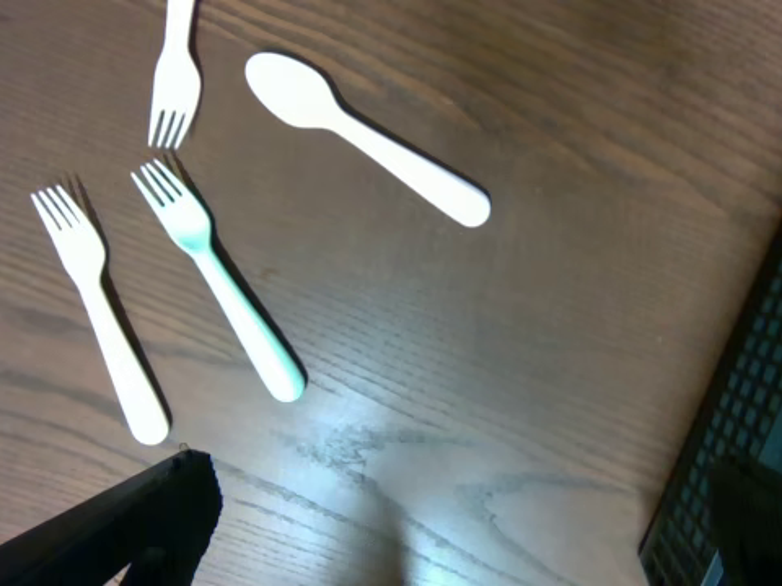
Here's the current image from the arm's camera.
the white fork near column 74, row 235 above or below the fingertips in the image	Above.
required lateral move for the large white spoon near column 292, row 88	Left.
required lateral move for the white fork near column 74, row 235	Left.
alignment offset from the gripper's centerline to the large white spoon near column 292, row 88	9.5 cm to the left, 4.5 cm up.
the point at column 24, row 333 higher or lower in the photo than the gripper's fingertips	Higher.
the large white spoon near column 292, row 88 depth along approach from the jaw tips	25.6 cm.
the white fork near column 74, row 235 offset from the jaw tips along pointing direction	22.5 cm.
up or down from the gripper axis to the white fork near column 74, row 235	Down.
